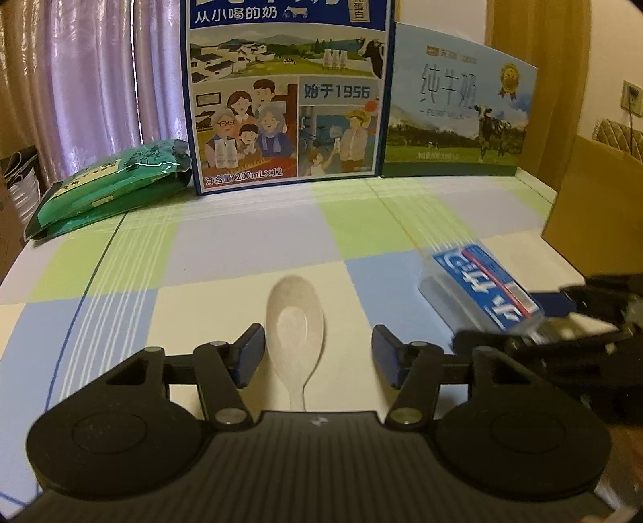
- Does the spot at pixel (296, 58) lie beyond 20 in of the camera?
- No
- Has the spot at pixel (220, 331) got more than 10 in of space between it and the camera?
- No
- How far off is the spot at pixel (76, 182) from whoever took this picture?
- 9.6 in
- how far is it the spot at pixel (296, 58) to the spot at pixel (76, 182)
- 10.8 in
